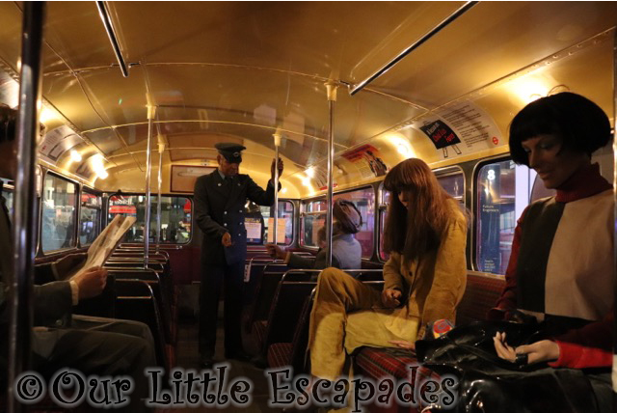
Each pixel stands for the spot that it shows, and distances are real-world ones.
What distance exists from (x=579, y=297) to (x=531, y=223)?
370 millimetres

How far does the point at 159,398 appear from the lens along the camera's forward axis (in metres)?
2.12

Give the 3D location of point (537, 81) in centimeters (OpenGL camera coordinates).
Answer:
(154, 84, -307)

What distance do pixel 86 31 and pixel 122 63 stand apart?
0.46 m

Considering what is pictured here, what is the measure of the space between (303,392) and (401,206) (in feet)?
4.17

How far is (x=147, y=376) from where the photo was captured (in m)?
2.01

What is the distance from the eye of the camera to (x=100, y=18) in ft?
9.03

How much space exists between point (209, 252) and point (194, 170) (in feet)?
15.2

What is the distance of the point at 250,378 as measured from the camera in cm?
377

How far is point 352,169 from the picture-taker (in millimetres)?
6605

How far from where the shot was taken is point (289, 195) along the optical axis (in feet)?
30.2

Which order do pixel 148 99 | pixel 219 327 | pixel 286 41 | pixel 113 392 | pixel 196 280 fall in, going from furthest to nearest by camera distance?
pixel 196 280 > pixel 219 327 > pixel 148 99 > pixel 286 41 > pixel 113 392

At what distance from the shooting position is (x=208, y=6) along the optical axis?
262cm

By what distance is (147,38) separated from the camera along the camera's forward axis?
10.1 feet

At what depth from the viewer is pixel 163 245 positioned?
27.2 feet

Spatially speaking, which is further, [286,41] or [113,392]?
[286,41]

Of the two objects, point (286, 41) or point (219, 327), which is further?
point (219, 327)

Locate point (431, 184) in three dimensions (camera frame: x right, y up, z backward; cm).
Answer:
(70, 12, -259)

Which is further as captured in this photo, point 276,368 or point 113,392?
point 276,368

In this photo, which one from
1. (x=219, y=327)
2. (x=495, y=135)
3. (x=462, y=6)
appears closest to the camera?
(x=462, y=6)

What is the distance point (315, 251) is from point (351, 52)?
5.66 metres

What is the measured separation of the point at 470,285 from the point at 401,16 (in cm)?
222

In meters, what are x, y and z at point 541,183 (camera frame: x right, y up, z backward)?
(1.76, 0.17, -3.44)
